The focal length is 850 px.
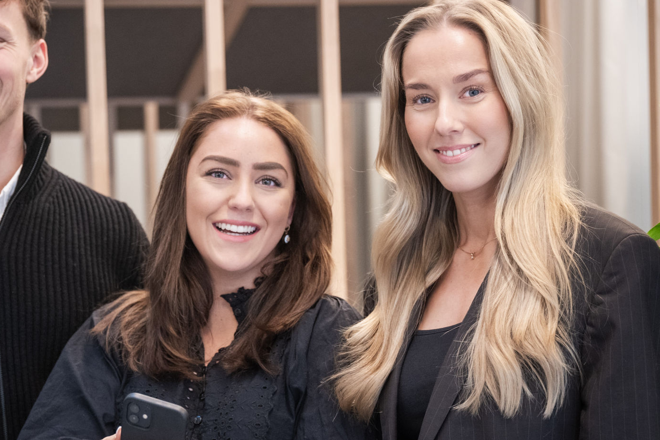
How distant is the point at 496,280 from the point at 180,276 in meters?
0.64

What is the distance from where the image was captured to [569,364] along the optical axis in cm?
134

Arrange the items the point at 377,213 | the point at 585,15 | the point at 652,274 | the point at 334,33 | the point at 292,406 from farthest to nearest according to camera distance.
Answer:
the point at 377,213
the point at 585,15
the point at 334,33
the point at 292,406
the point at 652,274

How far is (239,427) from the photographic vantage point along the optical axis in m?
1.52

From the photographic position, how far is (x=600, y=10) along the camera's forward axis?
388 cm

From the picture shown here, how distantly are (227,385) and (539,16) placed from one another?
165 centimetres

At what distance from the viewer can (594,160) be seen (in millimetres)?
3983

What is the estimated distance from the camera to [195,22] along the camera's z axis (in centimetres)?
357

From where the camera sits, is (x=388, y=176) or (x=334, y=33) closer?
(x=388, y=176)

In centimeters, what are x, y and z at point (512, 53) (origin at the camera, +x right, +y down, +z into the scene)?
(30, -28, 145)

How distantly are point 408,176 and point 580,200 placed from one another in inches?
13.5

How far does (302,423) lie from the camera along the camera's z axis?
154cm

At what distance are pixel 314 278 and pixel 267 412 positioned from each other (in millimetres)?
307

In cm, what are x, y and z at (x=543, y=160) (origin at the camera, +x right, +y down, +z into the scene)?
(36, -10, 146)

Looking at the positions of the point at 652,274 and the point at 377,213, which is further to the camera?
the point at 377,213

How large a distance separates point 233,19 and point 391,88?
208 centimetres

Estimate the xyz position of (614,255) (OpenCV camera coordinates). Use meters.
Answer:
(0.43, 0.05, 1.32)

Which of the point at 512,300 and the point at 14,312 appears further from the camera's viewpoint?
the point at 14,312

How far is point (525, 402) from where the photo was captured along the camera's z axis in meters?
1.35

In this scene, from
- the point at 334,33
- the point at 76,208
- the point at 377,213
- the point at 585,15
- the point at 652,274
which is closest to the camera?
the point at 652,274

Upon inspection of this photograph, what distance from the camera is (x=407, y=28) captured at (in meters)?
1.58

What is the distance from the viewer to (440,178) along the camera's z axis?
152 cm

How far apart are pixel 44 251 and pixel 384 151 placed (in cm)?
77
